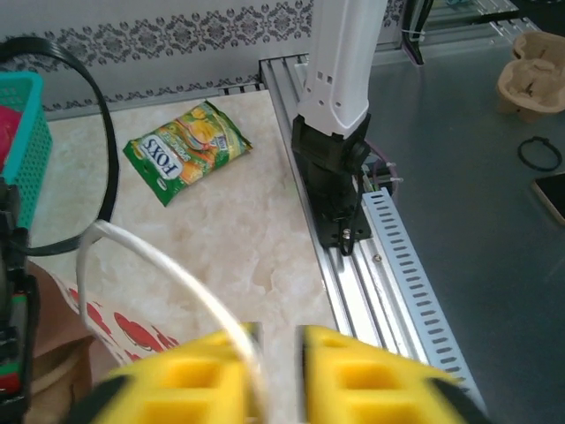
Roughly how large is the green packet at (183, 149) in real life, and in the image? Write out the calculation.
Actual size ≈ 16.3 cm
Opposite edges: (142, 177), (228, 119)
Size in the image = √((228 − 142)² + (177 − 119)²) = 104 px
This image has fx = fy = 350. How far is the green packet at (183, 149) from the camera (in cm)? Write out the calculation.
Distance = focal length × actual size ÷ size in the image = 350 × 16.3 ÷ 104 = 54.9 cm
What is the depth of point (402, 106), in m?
0.604
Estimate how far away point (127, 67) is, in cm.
63.2
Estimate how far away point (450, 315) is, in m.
0.416
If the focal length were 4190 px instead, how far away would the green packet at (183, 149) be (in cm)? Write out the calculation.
Distance = focal length × actual size ÷ size in the image = 4190 × 16.3 ÷ 104 = 656.7 cm
